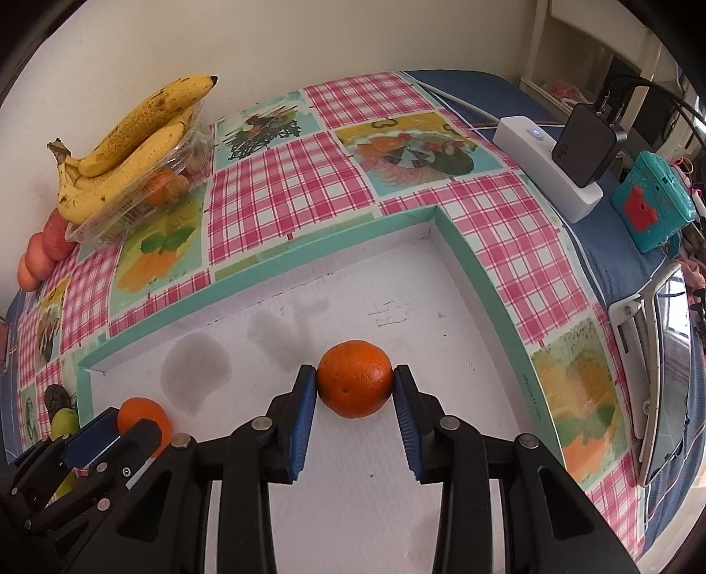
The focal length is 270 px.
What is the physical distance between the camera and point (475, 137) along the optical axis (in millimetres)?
205

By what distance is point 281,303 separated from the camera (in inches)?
6.15

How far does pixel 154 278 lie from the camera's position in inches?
6.82

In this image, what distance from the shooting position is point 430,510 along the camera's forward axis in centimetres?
10.8

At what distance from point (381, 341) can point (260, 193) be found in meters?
0.143

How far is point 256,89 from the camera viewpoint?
0.823ft

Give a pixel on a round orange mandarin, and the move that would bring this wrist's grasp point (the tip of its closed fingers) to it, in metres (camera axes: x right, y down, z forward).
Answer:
[145,413], offset (-0.124, 0.029, -0.012)

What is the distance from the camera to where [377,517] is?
0.110m

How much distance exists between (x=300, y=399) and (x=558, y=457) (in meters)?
0.126

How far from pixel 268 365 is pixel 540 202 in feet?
0.737

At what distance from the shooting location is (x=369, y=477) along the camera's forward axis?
0.119 m

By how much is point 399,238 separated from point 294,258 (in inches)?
2.41

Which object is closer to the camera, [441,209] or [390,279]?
[441,209]

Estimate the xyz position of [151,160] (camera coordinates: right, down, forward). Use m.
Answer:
(-0.176, -0.125, 0.164)

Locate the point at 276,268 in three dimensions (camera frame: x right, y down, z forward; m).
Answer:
(-0.040, -0.019, 0.140)

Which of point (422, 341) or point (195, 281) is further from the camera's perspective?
point (195, 281)

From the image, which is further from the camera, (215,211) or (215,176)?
(215,176)

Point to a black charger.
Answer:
[587, 146]

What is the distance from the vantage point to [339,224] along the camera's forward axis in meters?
0.169
